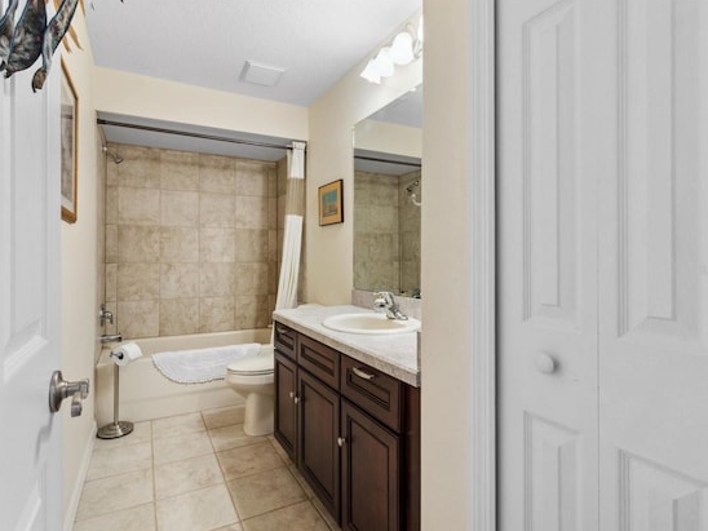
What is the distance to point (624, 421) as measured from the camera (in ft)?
2.32

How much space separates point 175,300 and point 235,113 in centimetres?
180

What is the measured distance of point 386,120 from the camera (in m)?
2.31

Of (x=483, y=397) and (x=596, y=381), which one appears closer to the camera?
(x=596, y=381)

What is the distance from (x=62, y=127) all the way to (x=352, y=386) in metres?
1.49

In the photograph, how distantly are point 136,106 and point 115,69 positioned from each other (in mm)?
246

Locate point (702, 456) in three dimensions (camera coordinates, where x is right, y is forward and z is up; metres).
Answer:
(0.53, 0.62, -0.29)

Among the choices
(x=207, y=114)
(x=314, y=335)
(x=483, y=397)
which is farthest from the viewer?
(x=207, y=114)

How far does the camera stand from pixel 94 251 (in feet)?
8.04

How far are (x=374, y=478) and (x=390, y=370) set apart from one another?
1.39 feet

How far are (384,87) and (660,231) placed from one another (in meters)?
1.93

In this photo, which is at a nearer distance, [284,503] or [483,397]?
[483,397]

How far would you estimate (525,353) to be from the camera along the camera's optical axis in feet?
2.88

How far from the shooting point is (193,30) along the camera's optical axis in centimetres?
210

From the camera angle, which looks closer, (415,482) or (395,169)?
(415,482)

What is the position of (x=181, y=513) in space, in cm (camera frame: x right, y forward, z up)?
(-80, 175, -114)

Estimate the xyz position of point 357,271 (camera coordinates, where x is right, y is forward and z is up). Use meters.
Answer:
(0.02, 2.56, -0.04)

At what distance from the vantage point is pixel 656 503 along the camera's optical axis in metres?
0.68

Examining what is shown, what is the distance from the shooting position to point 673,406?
25.5 inches

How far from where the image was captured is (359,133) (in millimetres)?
2525

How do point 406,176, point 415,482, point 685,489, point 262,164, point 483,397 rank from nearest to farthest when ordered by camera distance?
point 685,489 → point 483,397 → point 415,482 → point 406,176 → point 262,164

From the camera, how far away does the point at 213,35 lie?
7.05ft

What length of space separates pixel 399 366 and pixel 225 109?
2.45 m
